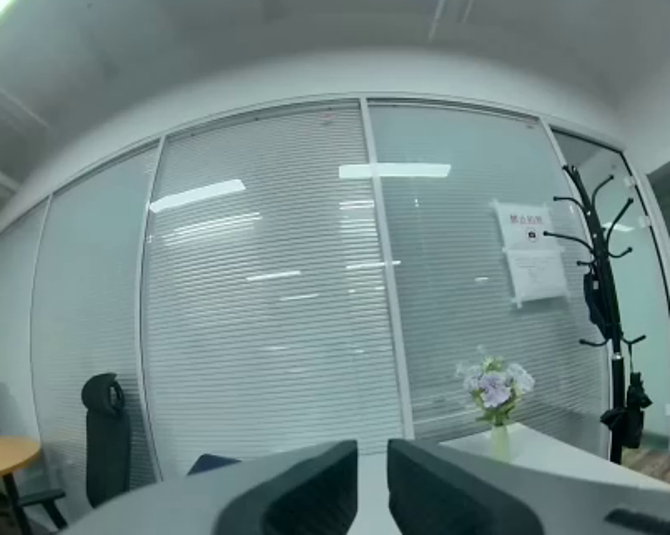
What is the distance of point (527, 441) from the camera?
54.6cm

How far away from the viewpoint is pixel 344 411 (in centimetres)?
79.2

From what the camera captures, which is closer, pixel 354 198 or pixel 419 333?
pixel 419 333

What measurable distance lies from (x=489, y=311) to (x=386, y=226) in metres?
0.532

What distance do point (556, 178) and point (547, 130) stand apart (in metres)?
0.356

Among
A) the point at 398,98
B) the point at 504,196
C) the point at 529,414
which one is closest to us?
the point at 529,414

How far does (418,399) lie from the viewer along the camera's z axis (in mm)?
789

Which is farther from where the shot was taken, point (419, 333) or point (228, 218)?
point (228, 218)

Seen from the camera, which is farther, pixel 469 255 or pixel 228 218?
pixel 228 218

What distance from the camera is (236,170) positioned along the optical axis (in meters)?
1.120

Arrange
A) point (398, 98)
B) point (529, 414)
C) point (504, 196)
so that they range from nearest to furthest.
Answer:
1. point (529, 414)
2. point (504, 196)
3. point (398, 98)

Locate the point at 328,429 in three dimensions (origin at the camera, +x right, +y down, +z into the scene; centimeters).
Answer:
(-3.7, 57.5, 77.6)

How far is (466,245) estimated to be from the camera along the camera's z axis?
3.107 ft

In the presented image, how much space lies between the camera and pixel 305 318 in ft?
2.956

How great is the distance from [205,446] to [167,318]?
540mm

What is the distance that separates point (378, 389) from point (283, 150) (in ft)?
3.587

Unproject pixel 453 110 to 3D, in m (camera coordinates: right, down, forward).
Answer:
(0.583, -0.853, 1.168)

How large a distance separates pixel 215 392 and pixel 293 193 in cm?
85.0

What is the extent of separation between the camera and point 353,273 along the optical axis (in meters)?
0.938

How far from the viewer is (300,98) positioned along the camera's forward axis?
120.2 centimetres

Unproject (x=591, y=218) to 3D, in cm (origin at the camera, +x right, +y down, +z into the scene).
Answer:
(92.9, -23.8, 66.7)

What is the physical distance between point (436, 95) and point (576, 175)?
0.805 meters

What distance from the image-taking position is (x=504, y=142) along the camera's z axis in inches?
43.28
